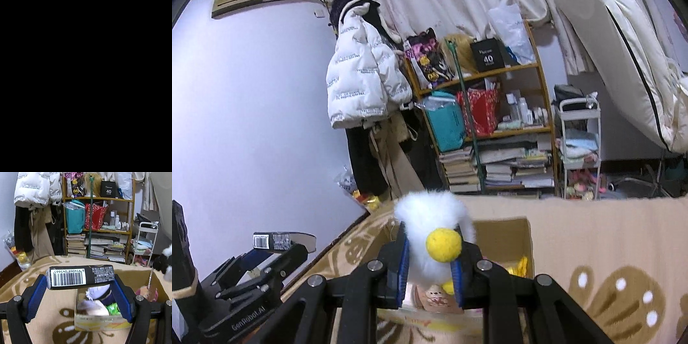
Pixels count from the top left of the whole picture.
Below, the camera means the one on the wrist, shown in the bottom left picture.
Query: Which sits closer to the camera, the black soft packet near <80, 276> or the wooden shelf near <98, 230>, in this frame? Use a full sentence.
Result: Between the black soft packet near <80, 276> and the wooden shelf near <98, 230>, the one closer to the camera is the black soft packet.
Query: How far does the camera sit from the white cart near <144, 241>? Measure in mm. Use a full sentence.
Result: The z-distance from the camera to the white cart near <144, 241> is 971 millimetres.
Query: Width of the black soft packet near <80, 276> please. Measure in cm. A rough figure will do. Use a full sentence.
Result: To grasp the black soft packet near <80, 276>, the gripper must open about 2 centimetres.
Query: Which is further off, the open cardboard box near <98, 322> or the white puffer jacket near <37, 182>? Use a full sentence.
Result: Ranking the open cardboard box near <98, 322> and the white puffer jacket near <37, 182> by depth, the farther comes out as the white puffer jacket.
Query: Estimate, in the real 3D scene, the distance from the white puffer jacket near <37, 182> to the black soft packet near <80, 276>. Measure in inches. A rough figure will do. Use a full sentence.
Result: The estimated distance from the black soft packet near <80, 276> to the white puffer jacket near <37, 182> is 33 inches.
